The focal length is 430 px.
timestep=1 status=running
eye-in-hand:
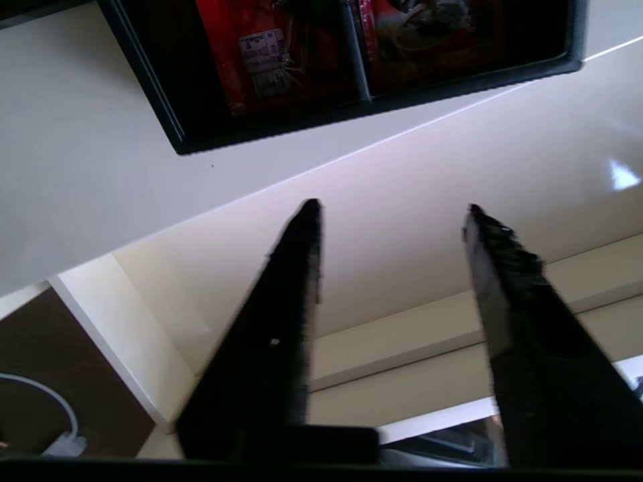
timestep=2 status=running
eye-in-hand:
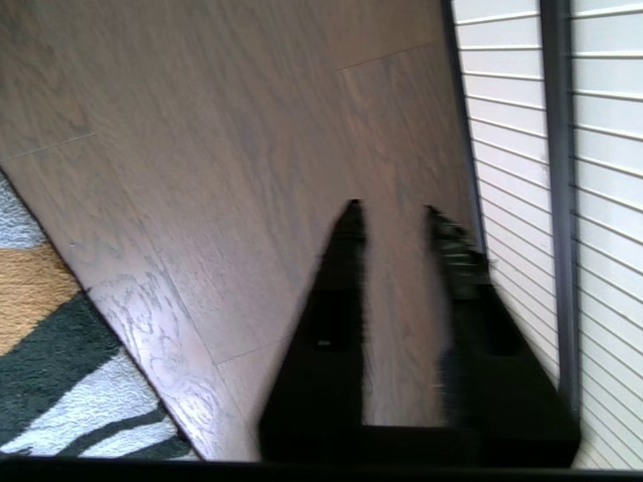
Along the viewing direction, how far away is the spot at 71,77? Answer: 43 centimeters
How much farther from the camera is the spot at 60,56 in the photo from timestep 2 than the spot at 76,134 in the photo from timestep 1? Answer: 18 centimeters
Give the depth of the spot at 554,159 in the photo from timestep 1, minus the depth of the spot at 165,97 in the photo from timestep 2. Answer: -13 centimeters
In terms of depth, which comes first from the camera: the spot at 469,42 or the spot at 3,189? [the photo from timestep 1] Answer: the spot at 469,42
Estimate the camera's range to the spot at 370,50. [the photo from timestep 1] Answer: 20 centimeters
